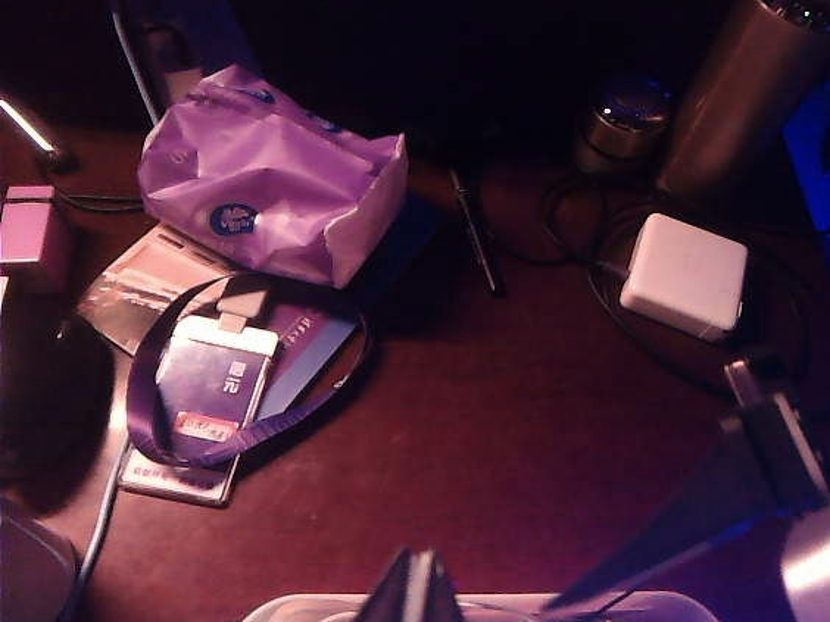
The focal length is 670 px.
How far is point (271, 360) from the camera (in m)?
0.41
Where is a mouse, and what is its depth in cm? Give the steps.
Location: (56, 362)
Edges: (56, 297), (56, 459)
Apparent span = 459 − 297 = 162 px
Real span ≈ 9.5 cm
Distance from the camera = focal length × real span ÷ apparent span = 670 × 9.5 ÷ 162 = 39.3 cm
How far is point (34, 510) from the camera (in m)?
0.36
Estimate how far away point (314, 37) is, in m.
0.57
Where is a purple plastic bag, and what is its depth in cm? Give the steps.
Location: (275, 188)
Edges: (153, 129), (387, 227)
Apparent span = √((387 − 153)² + (227 − 129)²) = 254 px
Real span ≈ 14.6 cm
Distance from the camera = focal length × real span ÷ apparent span = 670 × 14.6 ÷ 254 = 38.5 cm
